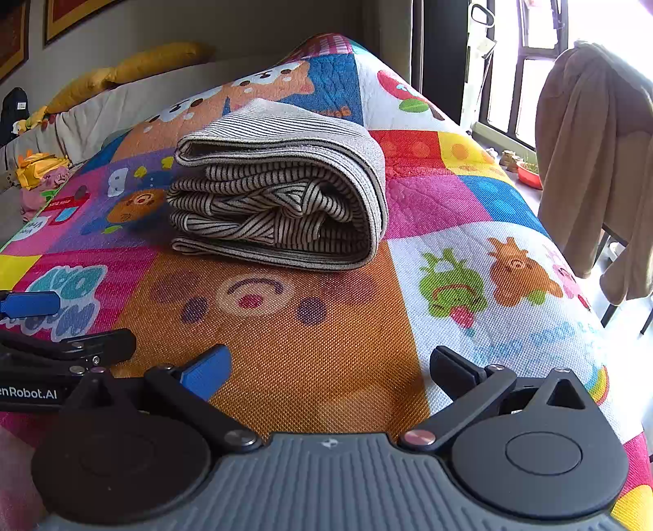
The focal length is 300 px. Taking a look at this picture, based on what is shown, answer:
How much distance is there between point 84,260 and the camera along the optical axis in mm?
227

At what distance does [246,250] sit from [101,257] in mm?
159

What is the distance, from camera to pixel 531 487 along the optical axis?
3.5cm

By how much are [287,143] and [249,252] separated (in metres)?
0.080

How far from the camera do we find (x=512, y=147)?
2279 mm

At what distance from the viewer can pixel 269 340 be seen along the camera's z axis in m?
0.163

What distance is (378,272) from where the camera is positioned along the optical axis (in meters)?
0.211

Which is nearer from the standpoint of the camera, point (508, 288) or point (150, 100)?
point (508, 288)

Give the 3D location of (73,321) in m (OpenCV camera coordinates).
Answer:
(-0.192, 0.033, 0.168)

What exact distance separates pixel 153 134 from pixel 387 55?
1.651 feet

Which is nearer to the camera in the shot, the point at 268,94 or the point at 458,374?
the point at 458,374

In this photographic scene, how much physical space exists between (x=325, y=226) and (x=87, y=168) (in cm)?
46.6

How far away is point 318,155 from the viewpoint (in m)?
0.161

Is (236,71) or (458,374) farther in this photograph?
(236,71)

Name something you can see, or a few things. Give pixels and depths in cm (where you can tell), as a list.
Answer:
- tan blanket (596,163)
- colourful cartoon play mat (335,351): 15.9 cm

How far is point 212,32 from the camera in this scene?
865 mm

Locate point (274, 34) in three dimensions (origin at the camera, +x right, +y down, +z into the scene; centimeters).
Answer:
(-21.5, -95.4, 90.7)

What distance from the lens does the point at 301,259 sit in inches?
8.07
